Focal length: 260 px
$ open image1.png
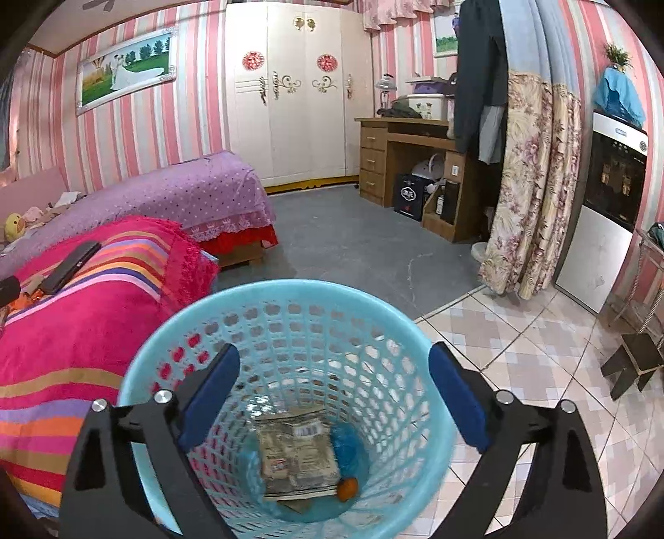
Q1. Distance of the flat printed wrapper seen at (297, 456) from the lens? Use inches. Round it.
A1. 10 in

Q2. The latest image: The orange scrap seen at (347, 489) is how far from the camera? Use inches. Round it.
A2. 9 in

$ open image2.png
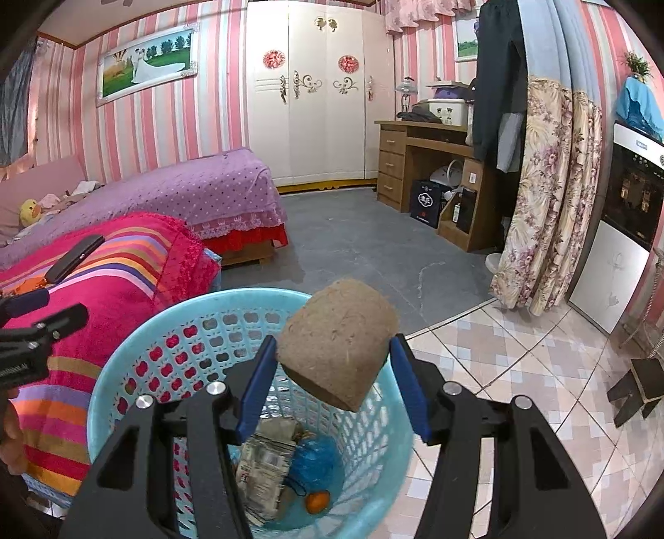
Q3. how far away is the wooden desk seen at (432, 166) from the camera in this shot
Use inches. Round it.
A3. 70 in

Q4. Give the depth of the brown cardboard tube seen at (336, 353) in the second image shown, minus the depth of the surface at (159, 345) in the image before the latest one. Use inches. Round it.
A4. -3 in

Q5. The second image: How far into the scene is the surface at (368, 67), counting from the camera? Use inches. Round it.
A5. 80 in

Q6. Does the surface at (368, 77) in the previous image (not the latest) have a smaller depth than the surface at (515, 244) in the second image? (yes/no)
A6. No

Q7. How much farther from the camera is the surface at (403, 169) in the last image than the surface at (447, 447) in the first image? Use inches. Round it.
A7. 67 in

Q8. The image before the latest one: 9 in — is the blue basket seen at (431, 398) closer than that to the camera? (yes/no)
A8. Yes

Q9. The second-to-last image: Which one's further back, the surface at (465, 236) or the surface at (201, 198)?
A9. The surface at (465, 236)

